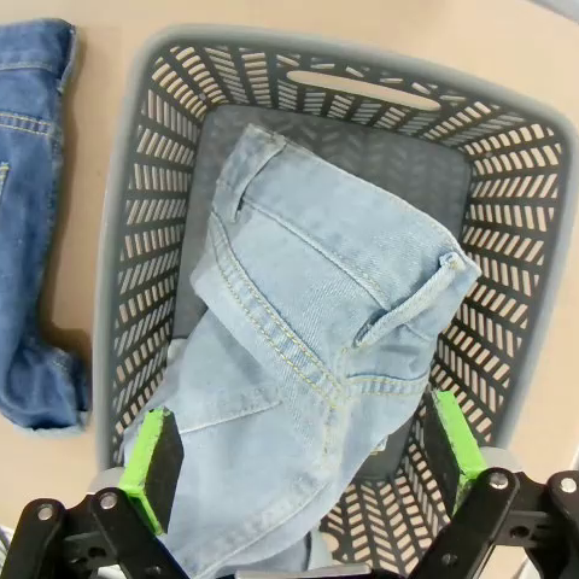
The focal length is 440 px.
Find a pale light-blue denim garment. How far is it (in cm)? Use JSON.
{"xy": [331, 284], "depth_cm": 17.8}
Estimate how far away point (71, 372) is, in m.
0.283
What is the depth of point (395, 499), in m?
0.332
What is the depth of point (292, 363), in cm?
17.3
